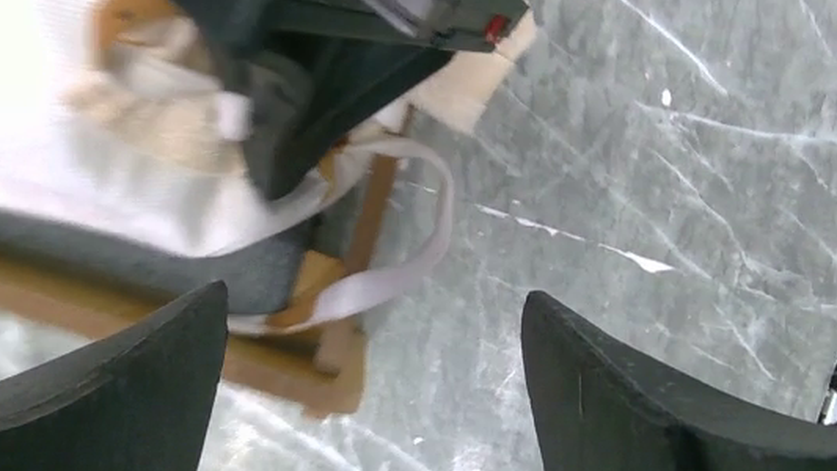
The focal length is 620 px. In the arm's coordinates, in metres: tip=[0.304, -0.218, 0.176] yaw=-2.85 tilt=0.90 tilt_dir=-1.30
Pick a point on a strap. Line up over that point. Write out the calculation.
Strap: at (360, 292)
Spot straight below the gripper: (377, 285)
Error right in the image ≈ -0.006 m
Error up in the image ≈ -0.002 m
Image right, in the arm's axes = (cos(yaw), sin(yaw)) = (cos(-2.85), sin(-2.85)) = (-0.958, -0.287)
Image up, in the arm's axes = (-sin(yaw), cos(yaw)) = (0.287, -0.958)
Move = error right × image right + error up × image up = -0.006 × (-0.958, -0.287) + (-0.002) × (0.287, -0.958) = (0.005, 0.004) m
Target = tip + move = (0.304, -0.218) + (0.005, 0.004) = (0.309, -0.214) m
Length of the move = √(0.005² + 0.004²) = 0.006 m
Already lined up (within 0.02 m)? 0.006 < 0.02, so yes
